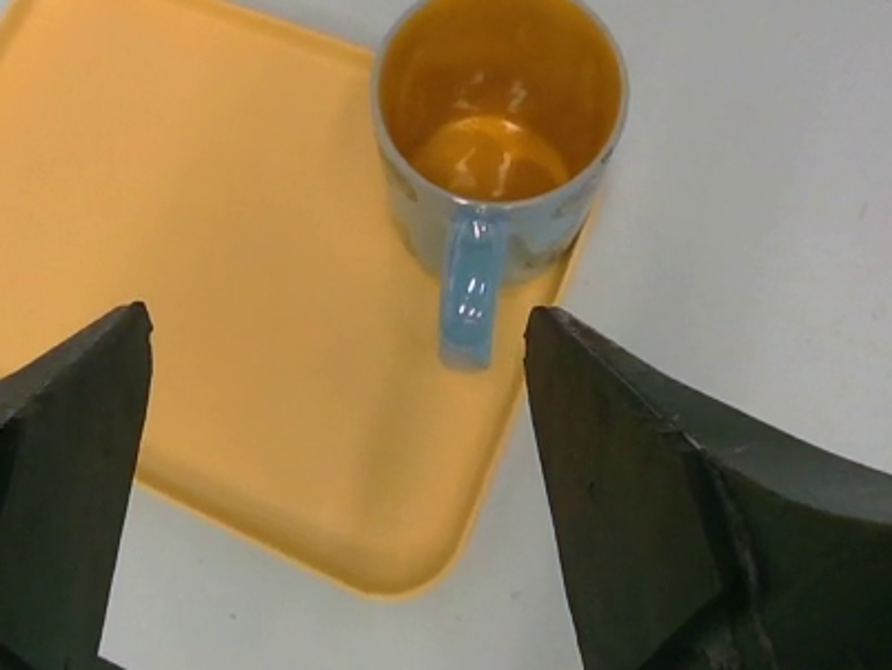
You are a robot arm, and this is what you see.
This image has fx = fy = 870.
[request] To slip past the yellow tray at (151, 143) without contact, should the gripper travel along the right or left part of the frame?
[reply] right
[request] Which way should the yellow tray at (151, 143) slide to get farther from the centre of the photo, right or left?
[reply] left
